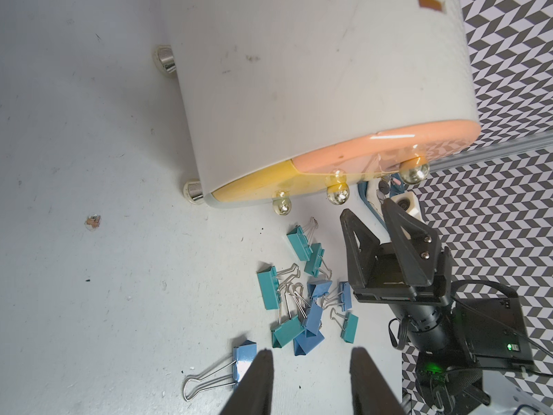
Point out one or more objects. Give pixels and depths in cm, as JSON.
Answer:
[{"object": "blue clip", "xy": [243, 355], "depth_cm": 27.8}]

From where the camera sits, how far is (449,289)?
206mm

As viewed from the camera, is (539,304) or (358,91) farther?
(539,304)

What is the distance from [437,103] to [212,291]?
26.6 centimetres

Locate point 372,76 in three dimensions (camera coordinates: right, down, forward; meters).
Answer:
(0.047, -0.059, 0.111)

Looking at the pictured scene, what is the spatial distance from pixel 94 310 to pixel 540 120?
0.961 metres

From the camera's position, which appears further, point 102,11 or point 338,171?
point 102,11

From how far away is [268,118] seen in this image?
12.8cm

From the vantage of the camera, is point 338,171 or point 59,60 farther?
point 59,60

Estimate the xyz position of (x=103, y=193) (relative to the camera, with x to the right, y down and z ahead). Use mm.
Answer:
(-150, -11, 219)

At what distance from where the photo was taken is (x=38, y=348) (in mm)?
179

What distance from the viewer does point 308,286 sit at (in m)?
0.396

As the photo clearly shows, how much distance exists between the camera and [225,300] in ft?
0.936

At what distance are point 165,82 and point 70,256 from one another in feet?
0.601

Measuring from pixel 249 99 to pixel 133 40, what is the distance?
20.1cm

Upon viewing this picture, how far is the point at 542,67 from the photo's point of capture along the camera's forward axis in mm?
440

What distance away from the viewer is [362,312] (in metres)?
0.521

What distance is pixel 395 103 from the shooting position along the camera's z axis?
11.1cm
